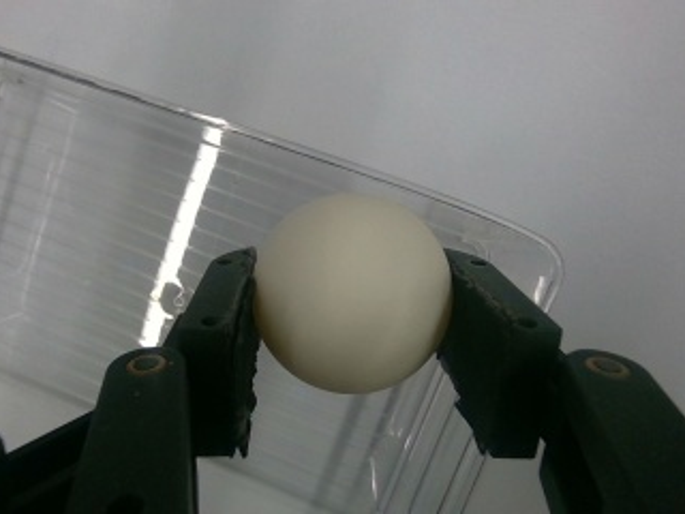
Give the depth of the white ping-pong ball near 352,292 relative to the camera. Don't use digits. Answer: Seven centimetres
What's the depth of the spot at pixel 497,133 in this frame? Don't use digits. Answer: Twenty-one centimetres
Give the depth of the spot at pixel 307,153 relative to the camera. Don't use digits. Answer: Twenty-two centimetres
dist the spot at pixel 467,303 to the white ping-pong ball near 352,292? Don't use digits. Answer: Two centimetres
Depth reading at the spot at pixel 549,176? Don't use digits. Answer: Twenty-one centimetres
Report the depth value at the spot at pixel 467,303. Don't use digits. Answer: Eight centimetres
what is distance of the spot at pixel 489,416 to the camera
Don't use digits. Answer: Seven centimetres
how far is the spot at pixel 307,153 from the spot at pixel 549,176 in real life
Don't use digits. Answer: Eleven centimetres
